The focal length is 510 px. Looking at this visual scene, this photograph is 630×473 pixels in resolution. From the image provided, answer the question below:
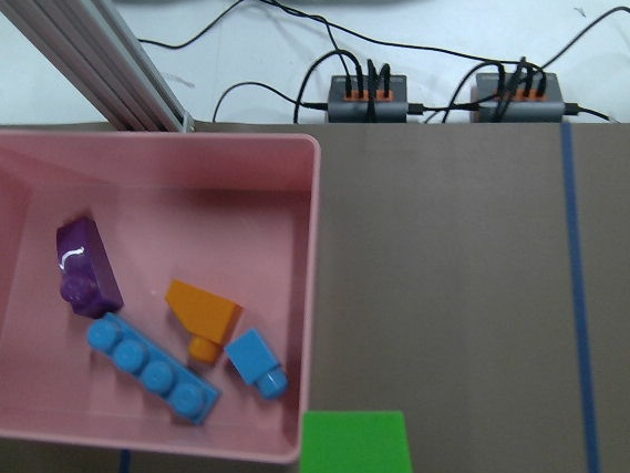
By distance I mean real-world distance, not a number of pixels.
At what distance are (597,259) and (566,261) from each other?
1.06 inches

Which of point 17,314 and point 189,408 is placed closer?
point 189,408

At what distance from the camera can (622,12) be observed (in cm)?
63.8

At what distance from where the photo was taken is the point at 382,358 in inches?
17.80

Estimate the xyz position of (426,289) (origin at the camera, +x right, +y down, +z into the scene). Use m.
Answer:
(0.101, 0.048, 0.465)

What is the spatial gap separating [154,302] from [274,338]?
0.398 feet

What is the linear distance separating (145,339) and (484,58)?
51.4 cm

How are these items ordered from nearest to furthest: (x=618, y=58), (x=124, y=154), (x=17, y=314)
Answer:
(x=124, y=154)
(x=17, y=314)
(x=618, y=58)

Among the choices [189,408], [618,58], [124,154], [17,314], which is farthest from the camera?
[618,58]

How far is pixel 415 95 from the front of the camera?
636mm

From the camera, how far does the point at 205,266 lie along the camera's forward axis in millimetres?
492

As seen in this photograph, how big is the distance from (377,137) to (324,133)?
0.053 meters

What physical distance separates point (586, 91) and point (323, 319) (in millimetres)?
429

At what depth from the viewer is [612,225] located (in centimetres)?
46.4

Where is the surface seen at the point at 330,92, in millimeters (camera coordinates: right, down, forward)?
(19, -174, 619)

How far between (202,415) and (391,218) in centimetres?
24.5

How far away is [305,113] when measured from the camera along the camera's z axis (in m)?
0.639

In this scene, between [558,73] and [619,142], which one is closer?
[619,142]

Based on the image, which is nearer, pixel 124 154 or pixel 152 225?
pixel 124 154

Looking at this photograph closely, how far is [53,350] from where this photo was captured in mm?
484

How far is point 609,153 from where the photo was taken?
0.482 meters

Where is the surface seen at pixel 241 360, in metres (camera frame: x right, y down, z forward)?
(-0.062, 0.105, 0.431)

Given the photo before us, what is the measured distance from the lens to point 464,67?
0.641 m
